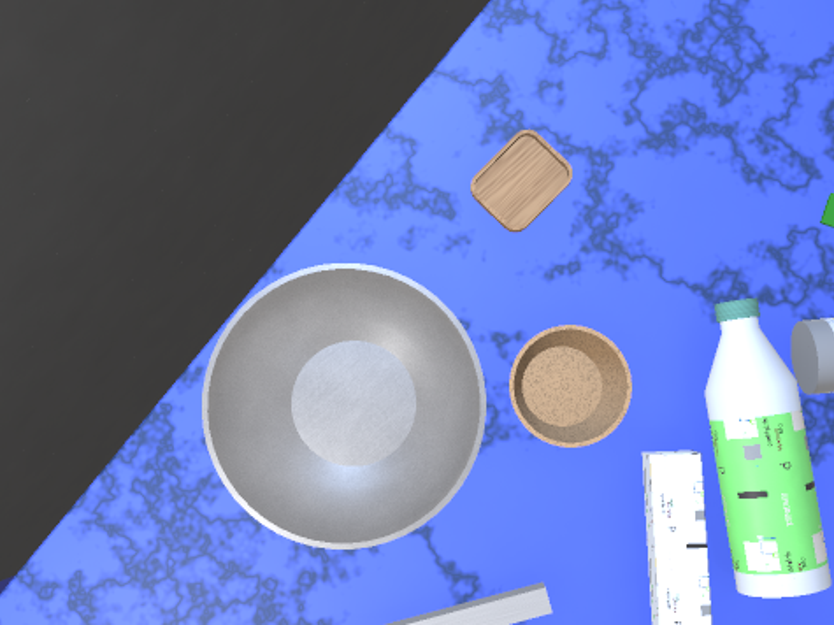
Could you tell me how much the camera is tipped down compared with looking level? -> about 85°
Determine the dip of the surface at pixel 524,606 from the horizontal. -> about 0°
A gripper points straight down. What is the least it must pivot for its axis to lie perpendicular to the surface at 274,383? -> about 35°
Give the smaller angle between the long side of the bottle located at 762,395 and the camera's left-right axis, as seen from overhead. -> about 82°
